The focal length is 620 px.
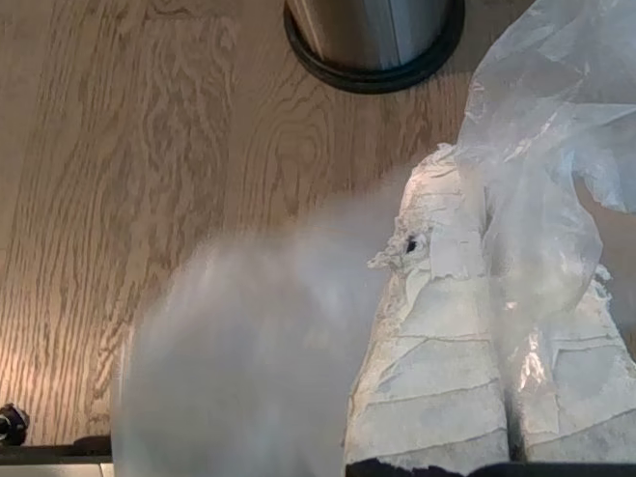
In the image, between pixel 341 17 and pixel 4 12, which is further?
pixel 4 12

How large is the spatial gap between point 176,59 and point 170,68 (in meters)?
0.014

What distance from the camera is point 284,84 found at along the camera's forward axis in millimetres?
797

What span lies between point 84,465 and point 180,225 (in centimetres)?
36.0

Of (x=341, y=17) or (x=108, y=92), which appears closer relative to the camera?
(x=341, y=17)

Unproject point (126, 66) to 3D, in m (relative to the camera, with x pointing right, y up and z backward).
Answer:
(-0.244, 0.226, -0.852)

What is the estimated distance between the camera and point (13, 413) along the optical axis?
62.1 cm

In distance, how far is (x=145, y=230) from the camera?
2.579 feet

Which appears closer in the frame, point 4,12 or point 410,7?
point 410,7

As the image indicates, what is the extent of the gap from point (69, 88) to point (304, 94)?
12.26 inches

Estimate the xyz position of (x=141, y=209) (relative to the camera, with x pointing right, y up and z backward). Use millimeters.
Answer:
(-207, 37, -795)

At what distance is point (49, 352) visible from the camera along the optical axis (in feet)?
2.537

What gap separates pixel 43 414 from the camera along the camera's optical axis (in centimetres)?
75.6

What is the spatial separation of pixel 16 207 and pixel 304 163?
0.358 meters

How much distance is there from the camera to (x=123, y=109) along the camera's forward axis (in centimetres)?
83.6

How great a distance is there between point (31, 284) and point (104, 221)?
0.357ft

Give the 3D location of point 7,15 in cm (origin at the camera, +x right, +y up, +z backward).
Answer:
(-41.6, 30.5, -91.1)

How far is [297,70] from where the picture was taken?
798mm

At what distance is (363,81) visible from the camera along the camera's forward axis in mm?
754

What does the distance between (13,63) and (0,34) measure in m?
0.053

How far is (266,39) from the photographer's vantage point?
0.820 meters
